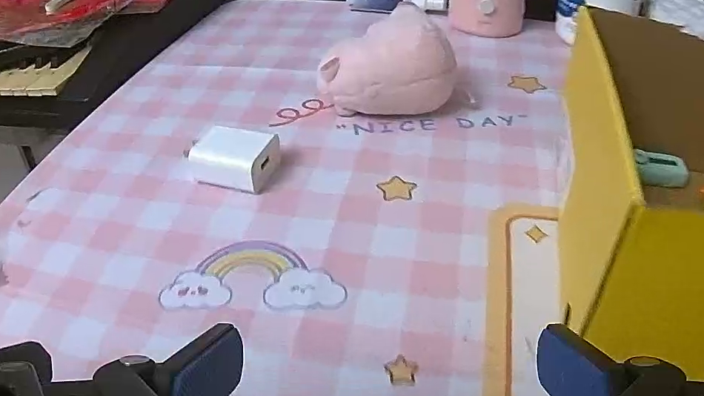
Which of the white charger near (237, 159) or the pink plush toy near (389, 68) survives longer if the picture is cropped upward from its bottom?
the pink plush toy
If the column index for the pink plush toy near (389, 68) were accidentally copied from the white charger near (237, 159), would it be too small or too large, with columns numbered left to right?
too small
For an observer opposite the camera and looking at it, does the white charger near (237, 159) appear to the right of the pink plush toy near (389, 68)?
yes
